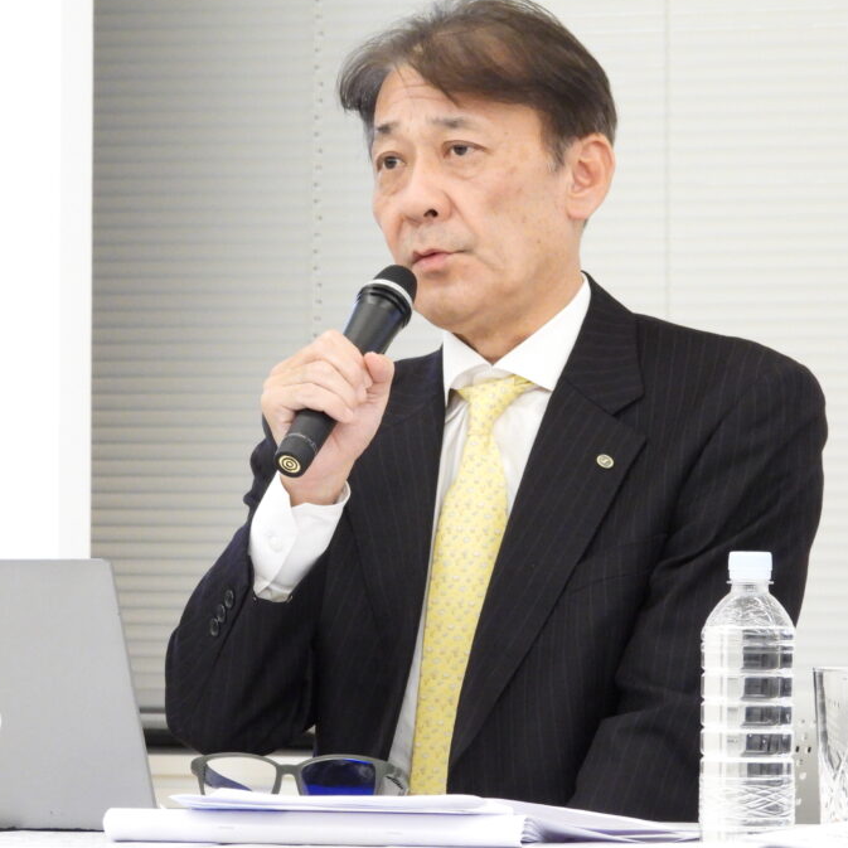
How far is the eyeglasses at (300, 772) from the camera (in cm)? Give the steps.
Endpoints: (193, 773), (403, 776)
True size ≈ 15.1 cm
Apparent size = √((403 − 193)² + (776 − 773)²) = 210 px
Focal length ≈ 6880 px
Depth = focal length × true size / apparent size = 6880 × 15.1 / 210 = 494.7 cm
